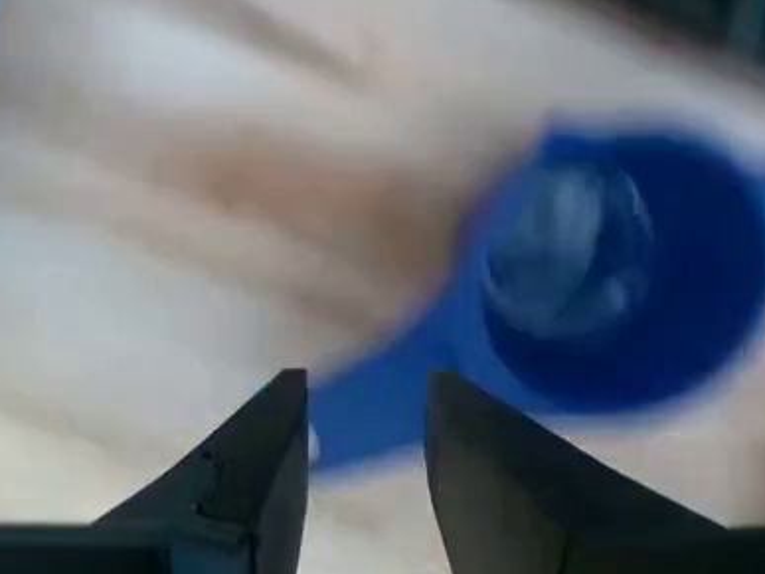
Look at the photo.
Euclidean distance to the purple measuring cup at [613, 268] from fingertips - 0.11 m
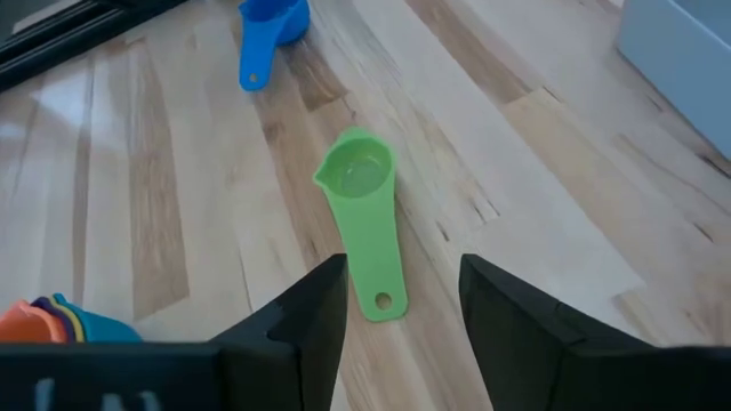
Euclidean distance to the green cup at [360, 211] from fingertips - 0.13 m
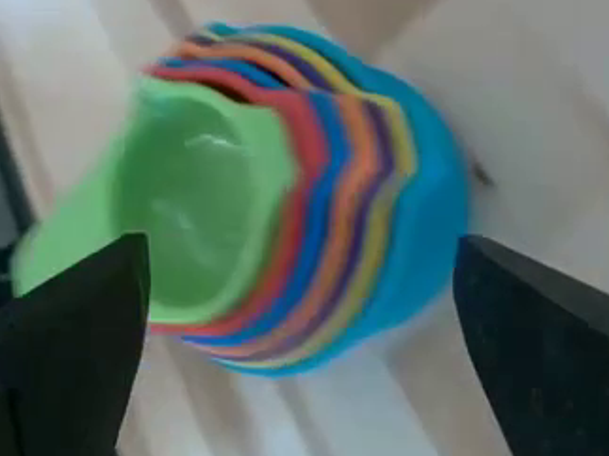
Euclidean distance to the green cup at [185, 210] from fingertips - 0.05 m
